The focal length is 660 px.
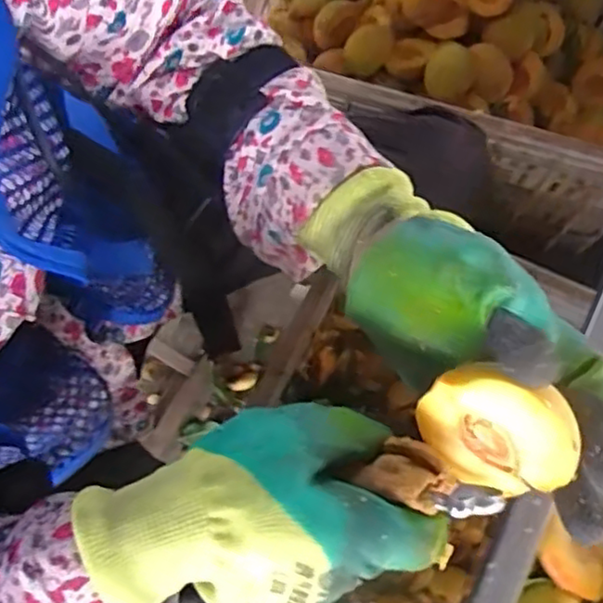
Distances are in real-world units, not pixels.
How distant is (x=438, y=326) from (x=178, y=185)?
0.605ft

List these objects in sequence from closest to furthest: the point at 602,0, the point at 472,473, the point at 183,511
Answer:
the point at 183,511 < the point at 472,473 < the point at 602,0

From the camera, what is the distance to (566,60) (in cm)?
89.2

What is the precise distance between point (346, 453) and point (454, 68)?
632mm

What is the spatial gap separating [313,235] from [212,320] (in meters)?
0.249

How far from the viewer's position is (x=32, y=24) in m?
0.299

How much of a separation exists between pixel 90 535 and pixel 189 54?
0.784ft

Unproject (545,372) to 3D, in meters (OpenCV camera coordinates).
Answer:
(0.093, 0.027, 0.251)

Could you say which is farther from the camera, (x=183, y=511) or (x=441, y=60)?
(x=441, y=60)

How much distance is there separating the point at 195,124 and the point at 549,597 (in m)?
0.342

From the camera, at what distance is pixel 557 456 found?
0.856ft

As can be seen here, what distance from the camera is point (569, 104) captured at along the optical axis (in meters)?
0.852

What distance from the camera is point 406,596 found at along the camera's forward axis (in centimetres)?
63.3

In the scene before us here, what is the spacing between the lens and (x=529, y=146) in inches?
25.68

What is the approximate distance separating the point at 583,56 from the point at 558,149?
33.4 centimetres

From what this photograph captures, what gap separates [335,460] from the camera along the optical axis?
0.281 m

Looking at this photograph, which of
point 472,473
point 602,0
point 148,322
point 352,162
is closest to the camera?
point 472,473

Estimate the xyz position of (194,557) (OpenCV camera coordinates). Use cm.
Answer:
(-4.4, 10.5, 27.0)

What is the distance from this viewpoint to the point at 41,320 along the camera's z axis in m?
0.409

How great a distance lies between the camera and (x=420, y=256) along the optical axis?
10.92 inches

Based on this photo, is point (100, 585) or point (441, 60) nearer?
point (100, 585)

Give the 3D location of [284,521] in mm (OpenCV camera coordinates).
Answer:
(-7, 86, 256)
